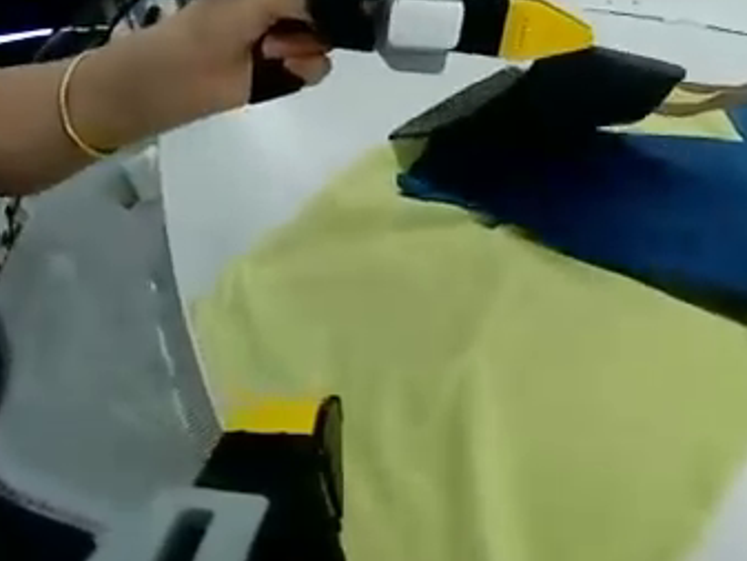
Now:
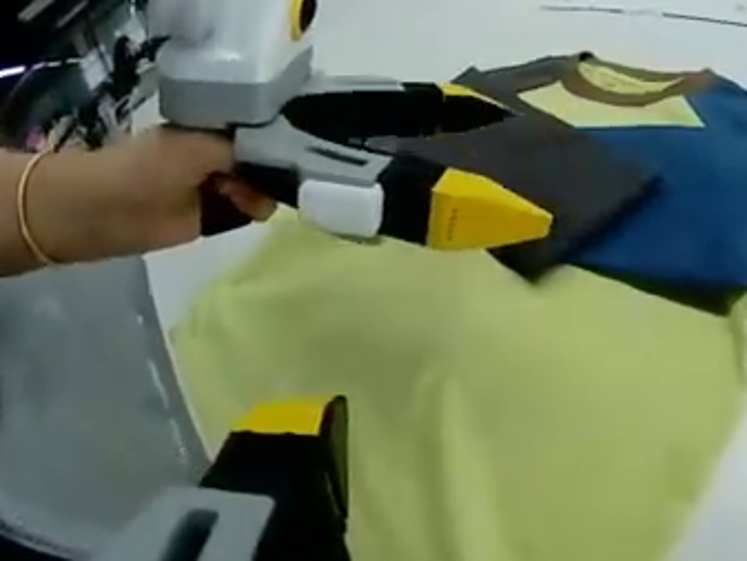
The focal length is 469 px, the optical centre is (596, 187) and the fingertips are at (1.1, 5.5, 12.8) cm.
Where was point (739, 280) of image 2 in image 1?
out of view
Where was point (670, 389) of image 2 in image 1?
[698, 396]
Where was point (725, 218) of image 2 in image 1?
out of view
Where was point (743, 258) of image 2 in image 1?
out of view
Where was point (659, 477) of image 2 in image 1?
[683, 483]
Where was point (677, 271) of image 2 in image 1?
[711, 281]
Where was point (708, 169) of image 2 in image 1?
[744, 183]
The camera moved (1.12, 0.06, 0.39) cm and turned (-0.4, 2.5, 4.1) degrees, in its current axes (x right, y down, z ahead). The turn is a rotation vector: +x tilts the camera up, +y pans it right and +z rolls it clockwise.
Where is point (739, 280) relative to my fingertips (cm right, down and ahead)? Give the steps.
Same point in image 1: out of view, so can't triangulate
Depth ≈ 21.3 cm
Right of the camera ≈ 6.8 cm
Down from the camera ≈ 4.4 cm
Offset = (right, down, depth) - fingertips = (6.8, 4.4, 21.3) - (1.1, 5.5, 12.8) = (5.7, -1.1, 8.5) cm
Is that point where the fingertips would close? no
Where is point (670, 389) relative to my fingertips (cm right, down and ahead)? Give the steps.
Same point in image 1: (698, 396)
Lens distortion: too large to triangulate
Depth ≈ 19.0 cm
Right of the camera ≈ 3.2 cm
Down from the camera ≈ 8.8 cm
Offset = (right, down, depth) - fingertips = (3.2, 8.8, 19.0) - (1.1, 5.5, 12.8) = (2.1, 3.3, 6.2) cm
Is that point where the fingertips would close? no
